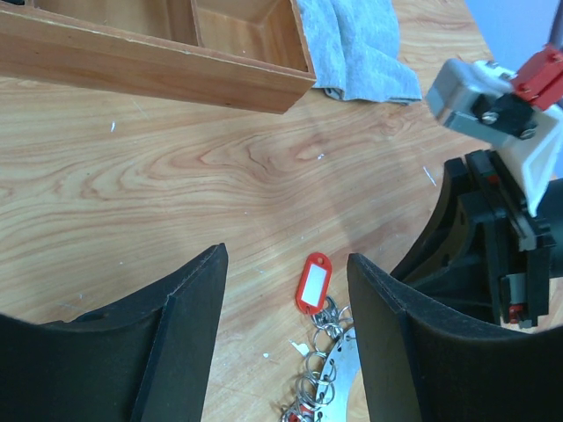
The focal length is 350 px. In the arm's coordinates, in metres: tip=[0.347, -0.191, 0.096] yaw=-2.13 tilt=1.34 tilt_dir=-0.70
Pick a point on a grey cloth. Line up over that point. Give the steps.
Grey cloth: pixel (353, 34)
Going straight down, the gripper lands at: (216, 290)
Gap right in the image ~ 0.096 m
Gap up in the image ~ 0.257 m
Image right, in the arm's axes = (cos(yaw), sin(yaw)) = (cos(-2.13), sin(-2.13)) = (-0.531, -0.848)
Image up, in the arm's axes = (-sin(yaw), cos(yaw)) = (0.848, -0.531)
Move = gap right * image right + gap up * image up = 0.096 * (-0.531, -0.848) + 0.257 * (0.848, -0.531) = (0.167, -0.218) m
Goal = tip + move = (0.347, -0.191) + (0.167, -0.218) = (0.514, -0.409) m
Distance to move = sqrt(0.167**2 + (-0.218)**2) = 0.275 m
Lined up to begin with (within 0.02 m)? 0.275 >= 0.02, so no
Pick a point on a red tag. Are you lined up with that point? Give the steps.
Red tag: pixel (313, 285)
Going straight down, the gripper lands at: (216, 290)
Gap right in the image ~ 0.073 m
Gap up in the image ~ 0.013 m
Image right, in the arm's axes = (cos(yaw), sin(yaw)) = (cos(-2.13), sin(-2.13)) = (-0.531, -0.848)
Image up, in the arm's axes = (-sin(yaw), cos(yaw)) = (0.848, -0.531)
Move = gap right * image right + gap up * image up = 0.073 * (-0.531, -0.848) + 0.013 * (0.848, -0.531) = (-0.028, -0.069) m
Goal = tip + move = (0.347, -0.191) + (-0.028, -0.069) = (0.319, -0.260) m
Distance to move = sqrt((-0.028)**2 + (-0.069)**2) = 0.074 m
Lined up (within 0.02 m)? 0.074 >= 0.02, so no
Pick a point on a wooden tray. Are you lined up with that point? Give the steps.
Wooden tray: pixel (252, 52)
Going straight down, the gripper lands at: (216, 290)
Gap right in the image ~ 0.004 m
Gap up in the image ~ 0.199 m
Image right, in the arm's axes = (cos(yaw), sin(yaw)) = (cos(-2.13), sin(-2.13)) = (-0.531, -0.848)
Image up, in the arm's axes = (-sin(yaw), cos(yaw)) = (0.848, -0.531)
Move = gap right * image right + gap up * image up = 0.004 * (-0.531, -0.848) + 0.199 * (0.848, -0.531) = (0.167, -0.109) m
Goal = tip + move = (0.347, -0.191) + (0.167, -0.109) = (0.514, -0.300) m
Distance to move = sqrt(0.167**2 + (-0.109)**2) = 0.199 m
Lined up (within 0.02 m)? 0.199 >= 0.02, so no
